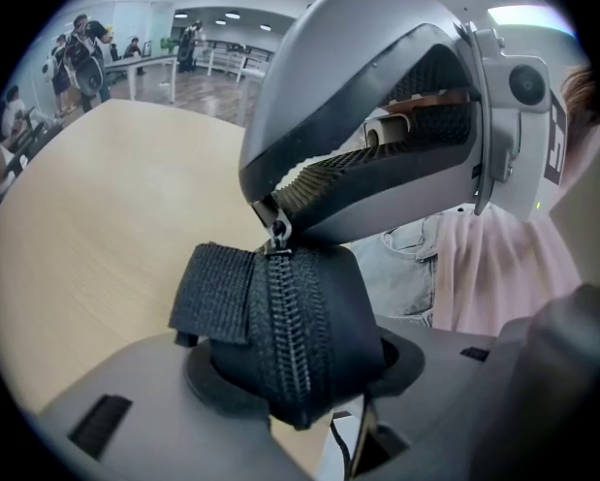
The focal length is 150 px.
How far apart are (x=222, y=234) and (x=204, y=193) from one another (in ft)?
0.263

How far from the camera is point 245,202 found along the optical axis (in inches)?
9.11

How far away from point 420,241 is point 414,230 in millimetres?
24

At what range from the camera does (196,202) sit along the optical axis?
0.194m

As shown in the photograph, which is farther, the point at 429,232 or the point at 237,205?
the point at 237,205

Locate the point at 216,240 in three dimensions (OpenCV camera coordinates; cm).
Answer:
(-11.4, -0.1, 18.6)

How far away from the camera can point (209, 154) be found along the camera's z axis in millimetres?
241

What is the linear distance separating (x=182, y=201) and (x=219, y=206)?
0.058 metres

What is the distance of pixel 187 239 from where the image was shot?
0.554ft

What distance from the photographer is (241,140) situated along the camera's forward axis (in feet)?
0.968

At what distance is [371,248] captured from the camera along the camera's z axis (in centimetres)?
22.8

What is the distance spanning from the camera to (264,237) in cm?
21.9

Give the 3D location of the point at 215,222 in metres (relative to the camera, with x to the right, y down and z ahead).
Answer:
(-0.122, -0.026, 0.196)

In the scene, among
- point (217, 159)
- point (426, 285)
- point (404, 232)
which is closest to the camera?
point (426, 285)

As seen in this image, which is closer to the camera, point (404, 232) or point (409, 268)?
point (409, 268)

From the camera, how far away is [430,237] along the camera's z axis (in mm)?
154

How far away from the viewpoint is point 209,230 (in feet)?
0.615

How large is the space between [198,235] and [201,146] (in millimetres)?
207

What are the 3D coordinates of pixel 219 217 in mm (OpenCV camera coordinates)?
(-119, -34, 201)

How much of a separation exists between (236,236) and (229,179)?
0.113m

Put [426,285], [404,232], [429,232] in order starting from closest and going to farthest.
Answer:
1. [426,285]
2. [429,232]
3. [404,232]

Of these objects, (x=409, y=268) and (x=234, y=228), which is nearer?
(x=409, y=268)

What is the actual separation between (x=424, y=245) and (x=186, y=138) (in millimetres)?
477
